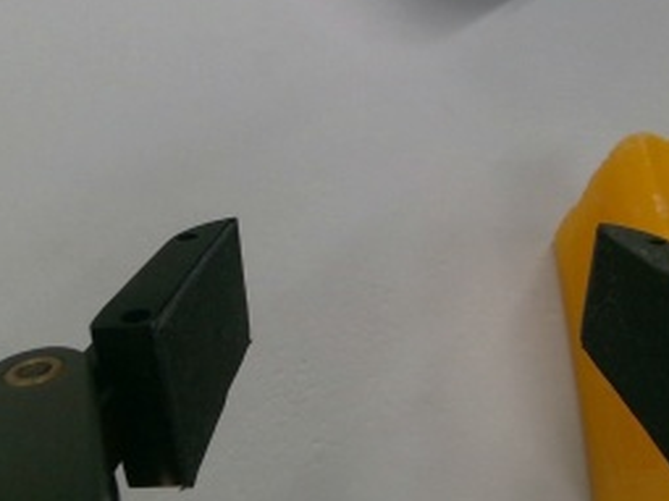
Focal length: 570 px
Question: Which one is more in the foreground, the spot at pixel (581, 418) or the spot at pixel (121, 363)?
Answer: spot at pixel (121, 363)

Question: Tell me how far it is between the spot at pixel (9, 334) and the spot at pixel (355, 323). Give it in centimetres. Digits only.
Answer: 11.8

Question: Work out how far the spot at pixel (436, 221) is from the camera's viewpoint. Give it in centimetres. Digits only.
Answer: 22.4

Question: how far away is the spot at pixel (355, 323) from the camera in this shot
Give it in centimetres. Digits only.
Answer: 20.3

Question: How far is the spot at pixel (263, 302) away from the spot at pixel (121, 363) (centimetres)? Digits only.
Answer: 13.1

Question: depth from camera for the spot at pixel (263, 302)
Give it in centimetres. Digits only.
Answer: 20.7

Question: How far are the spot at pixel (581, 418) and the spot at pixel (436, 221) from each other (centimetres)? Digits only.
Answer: 9.0

